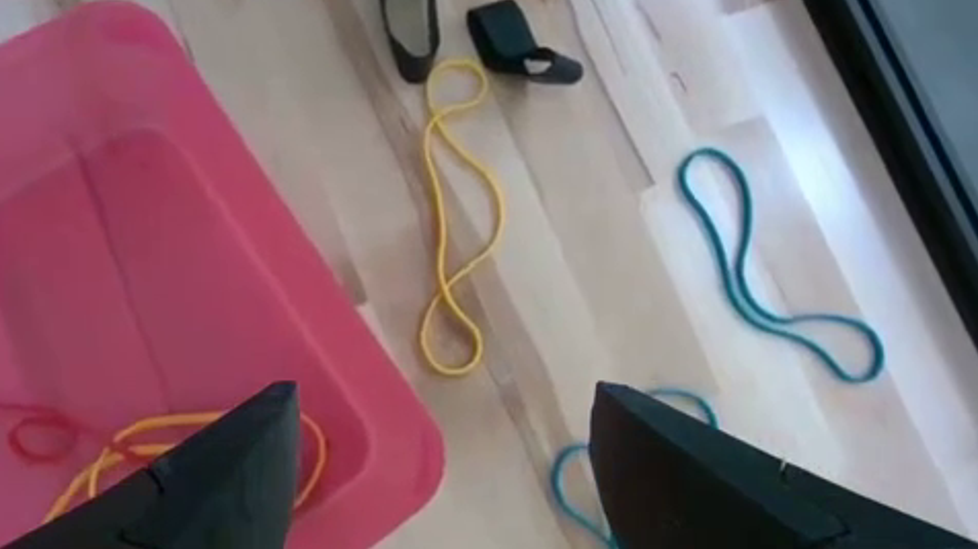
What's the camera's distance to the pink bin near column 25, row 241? From the viewpoint of this photo, the pink bin near column 25, row 241 is 25.3 centimeters away.
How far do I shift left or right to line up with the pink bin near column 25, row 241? The left/right displacement of the pink bin near column 25, row 241 relative to the tool tip is 15.2 centimeters left.
